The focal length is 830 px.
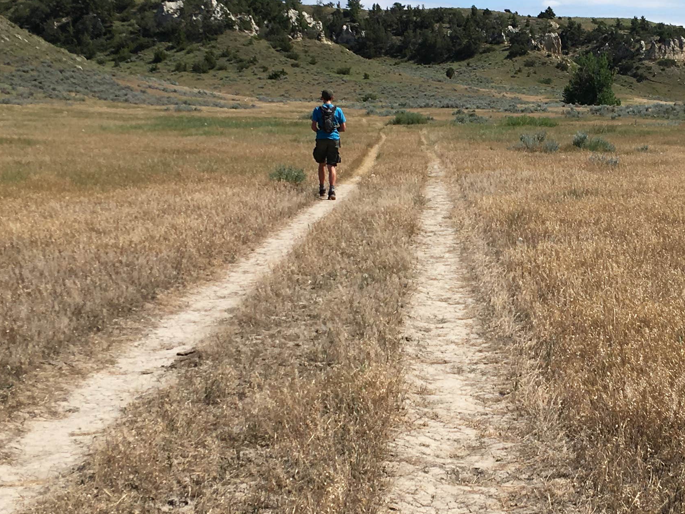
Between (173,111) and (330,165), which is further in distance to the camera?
(173,111)

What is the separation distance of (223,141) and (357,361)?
3707 centimetres

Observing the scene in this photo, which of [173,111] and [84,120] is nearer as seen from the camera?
[84,120]

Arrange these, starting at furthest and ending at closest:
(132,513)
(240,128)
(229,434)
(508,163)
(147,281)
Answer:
(240,128), (508,163), (147,281), (229,434), (132,513)

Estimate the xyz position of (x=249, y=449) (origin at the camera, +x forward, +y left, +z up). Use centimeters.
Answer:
(641, 63, -141)

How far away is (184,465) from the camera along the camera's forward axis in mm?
6217

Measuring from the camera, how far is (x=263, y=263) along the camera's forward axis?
544 inches

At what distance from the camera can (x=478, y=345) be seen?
8.89 metres

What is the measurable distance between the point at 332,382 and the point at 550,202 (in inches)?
491

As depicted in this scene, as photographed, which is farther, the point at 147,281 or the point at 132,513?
the point at 147,281

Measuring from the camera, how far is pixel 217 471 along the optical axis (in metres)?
6.07

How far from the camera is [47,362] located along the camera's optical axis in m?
8.91

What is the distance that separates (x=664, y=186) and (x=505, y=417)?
1711 centimetres

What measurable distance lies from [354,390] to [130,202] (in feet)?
46.8

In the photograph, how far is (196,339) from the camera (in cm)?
974

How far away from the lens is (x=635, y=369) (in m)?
7.06

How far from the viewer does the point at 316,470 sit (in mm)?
5744

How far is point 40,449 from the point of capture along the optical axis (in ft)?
22.7

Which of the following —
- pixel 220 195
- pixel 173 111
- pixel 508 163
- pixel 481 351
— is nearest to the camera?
pixel 481 351

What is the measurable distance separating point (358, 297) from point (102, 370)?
10.2 feet

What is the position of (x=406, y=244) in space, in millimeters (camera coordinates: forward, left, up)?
(14538, -1155, 214)

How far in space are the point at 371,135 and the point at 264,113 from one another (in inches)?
1207

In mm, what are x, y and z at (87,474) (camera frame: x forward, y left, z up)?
(6276, 1689, -1498)
